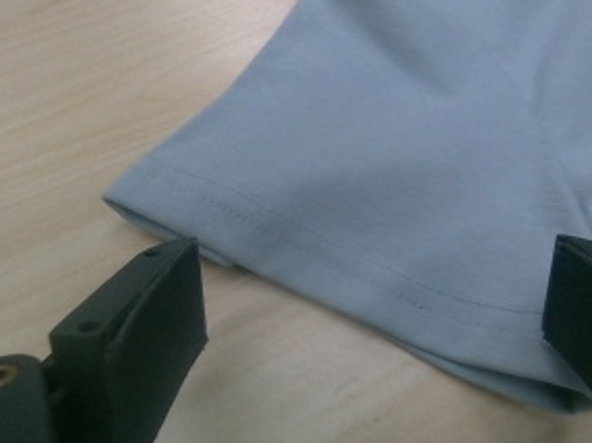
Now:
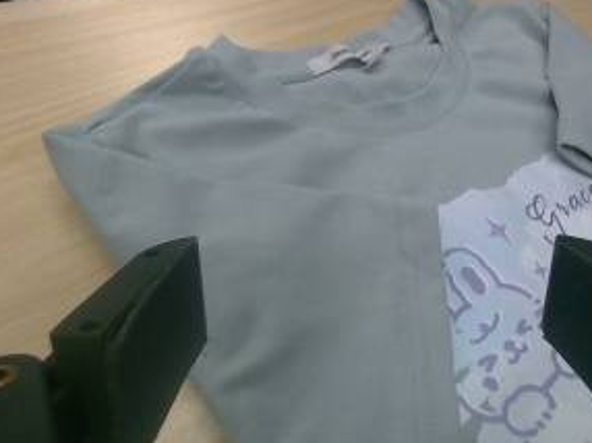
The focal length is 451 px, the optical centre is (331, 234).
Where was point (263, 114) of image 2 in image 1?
out of view
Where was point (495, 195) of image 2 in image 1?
out of view
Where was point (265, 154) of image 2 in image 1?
out of view
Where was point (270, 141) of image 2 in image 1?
out of view
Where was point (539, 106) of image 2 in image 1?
out of view
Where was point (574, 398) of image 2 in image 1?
out of view
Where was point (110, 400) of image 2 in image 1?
on the gripper
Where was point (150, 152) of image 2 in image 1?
out of view
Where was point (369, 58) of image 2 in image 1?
out of view
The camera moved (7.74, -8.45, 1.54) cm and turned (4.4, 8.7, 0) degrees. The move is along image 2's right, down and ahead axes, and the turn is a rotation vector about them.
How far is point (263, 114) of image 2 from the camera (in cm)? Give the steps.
Same point in image 1: out of view, so can't triangulate
Estimated depth ≈ 22.6 cm
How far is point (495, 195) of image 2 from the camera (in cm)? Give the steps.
Same point in image 1: out of view, so can't triangulate
Estimated depth ≈ 22.6 cm
